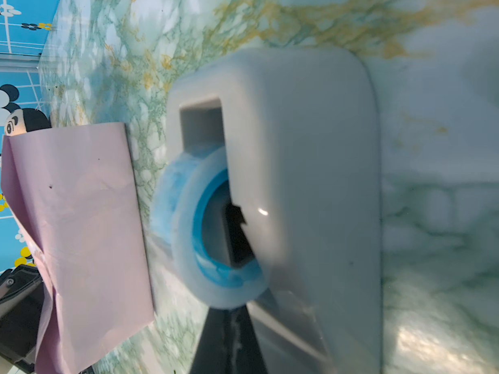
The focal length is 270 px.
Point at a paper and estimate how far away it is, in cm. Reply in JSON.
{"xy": [66, 180], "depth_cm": 21.9}
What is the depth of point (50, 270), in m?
0.210
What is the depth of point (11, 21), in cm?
56.4
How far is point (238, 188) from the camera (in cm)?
6.7
